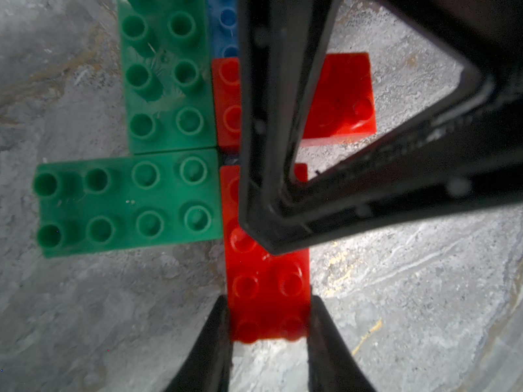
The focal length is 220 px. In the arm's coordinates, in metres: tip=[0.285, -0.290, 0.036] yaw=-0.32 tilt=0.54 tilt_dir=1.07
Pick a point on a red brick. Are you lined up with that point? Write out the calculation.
Red brick: pixel (269, 279)
Spot straight below the gripper: (266, 286)
Gap right in the image ~ -0.002 m
Gap up in the image ~ 0.017 m
Image right, in the arm's axes = (cos(yaw), sin(yaw)) = (cos(-0.32), sin(-0.32)) = (0.949, -0.315)
Image up, in the arm's axes = (-sin(yaw), cos(yaw)) = (0.315, 0.949)
Move = gap right * image right + gap up * image up = -0.002 * (0.949, -0.315) + 0.017 * (0.315, 0.949) = (0.003, 0.017) m
Target = tip + move = (0.285, -0.290) + (0.003, 0.017) = (0.288, -0.273) m
Length of the move = sqrt(0.003**2 + 0.017**2) = 0.017 m
Lined up (within 0.02 m)? 0.017 < 0.02, so yes
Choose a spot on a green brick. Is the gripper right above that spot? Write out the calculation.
Green brick: pixel (170, 74)
Spot straight below the gripper: (266, 286)
Gap right in the image ~ -0.040 m
Gap up in the image ~ 0.090 m
Image right, in the arm's axes = (cos(yaw), sin(yaw)) = (cos(-0.32), sin(-0.32)) = (0.949, -0.315)
Image up, in the arm's axes = (-sin(yaw), cos(yaw)) = (0.315, 0.949)
Move = gap right * image right + gap up * image up = -0.040 * (0.949, -0.315) + 0.090 * (0.315, 0.949) = (-0.010, 0.098) m
Target = tip + move = (0.285, -0.290) + (-0.010, 0.098) = (0.275, -0.192) m
Length of the move = sqrt((-0.010)**2 + 0.098**2) = 0.099 m
Lined up (within 0.02 m)? 0.099 >= 0.02, so no
